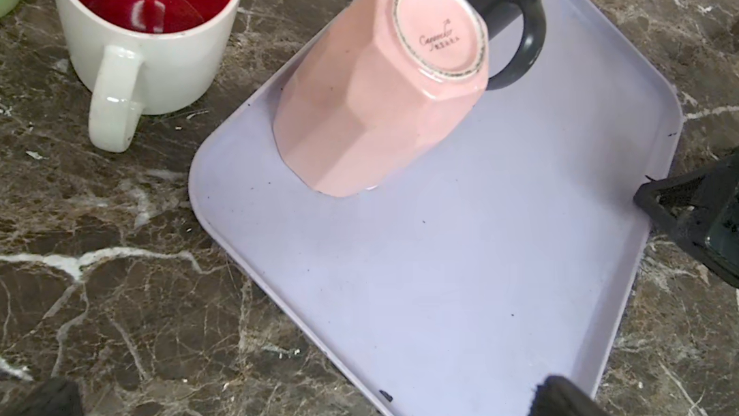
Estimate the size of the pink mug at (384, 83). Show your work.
True span ~ 12.5 cm
Endpoints: (295, 173), (467, 1)
Span in the image = sqrt((467 - 295)**2 + (173 - 1)**2) = 243 px
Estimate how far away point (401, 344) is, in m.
0.26
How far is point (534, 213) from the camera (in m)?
0.33
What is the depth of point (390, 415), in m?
0.24
